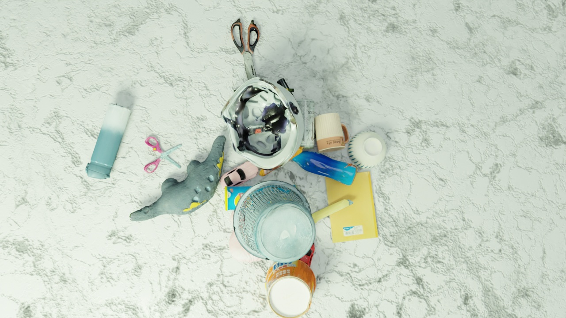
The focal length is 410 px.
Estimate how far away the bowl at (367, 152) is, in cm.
124.0
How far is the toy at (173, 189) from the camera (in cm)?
116.5
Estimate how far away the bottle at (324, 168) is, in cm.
121.7
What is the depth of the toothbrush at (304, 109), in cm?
125.4
